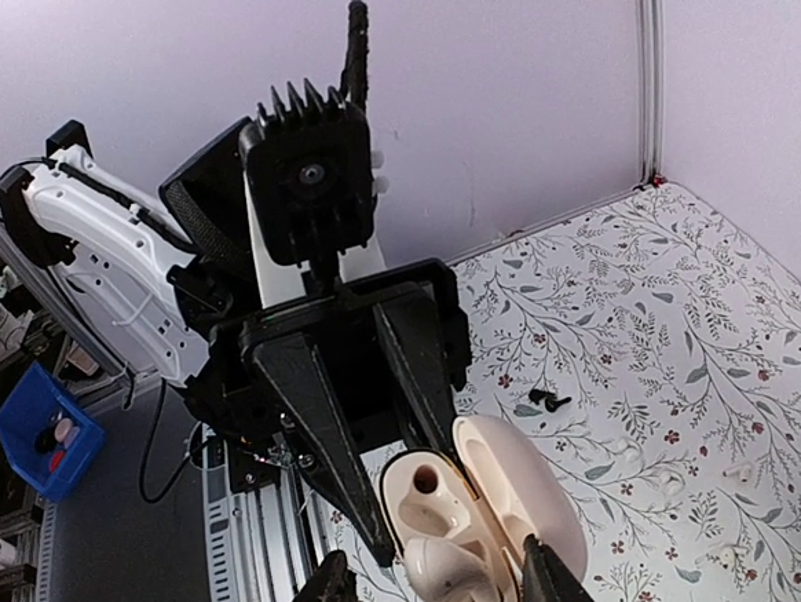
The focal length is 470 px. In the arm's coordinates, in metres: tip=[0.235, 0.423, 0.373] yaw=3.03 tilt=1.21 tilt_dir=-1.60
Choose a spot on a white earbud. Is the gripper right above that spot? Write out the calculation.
White earbud: pixel (447, 577)
Going straight down, the gripper lands at: (438, 568)
Error right in the image: about 0.002 m
Error up in the image: about -0.003 m
Image right, in the arm's axes = (cos(yaw), sin(yaw)) = (cos(3.03), sin(3.03)) = (-0.994, 0.111)
Image up, in the arm's axes = (-sin(yaw), cos(yaw)) = (-0.111, -0.994)
Move = error right * image right + error up * image up = 0.002 * (-0.994, 0.111) + (-0.003) * (-0.111, -0.994) = (-0.002, 0.003) m
Target = tip + move = (0.235, 0.423) + (-0.002, 0.003) = (0.233, 0.426) m
Distance to move = sqrt((-0.002)^2 + 0.003^2) = 0.004 m
Lined up (within 0.02 m)? 0.004 < 0.02, so yes
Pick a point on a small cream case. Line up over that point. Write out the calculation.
Small cream case: pixel (508, 499)
Going straight down, the gripper lands at: (438, 568)
Error right in the image: about 0.016 m
Error up in the image: about 0.015 m
Image right, in the arm's axes = (cos(yaw), sin(yaw)) = (cos(3.03), sin(3.03)) = (-0.994, 0.111)
Image up, in the arm's axes = (-sin(yaw), cos(yaw)) = (-0.111, -0.994)
Move = error right * image right + error up * image up = 0.016 * (-0.994, 0.111) + 0.015 * (-0.111, -0.994) = (-0.018, -0.013) m
Target = tip + move = (0.235, 0.423) + (-0.018, -0.013) = (0.217, 0.410) m
Distance to move = sqrt((-0.018)^2 + (-0.013)^2) = 0.022 m
Already lined up (within 0.02 m)? 0.022 >= 0.02, so no
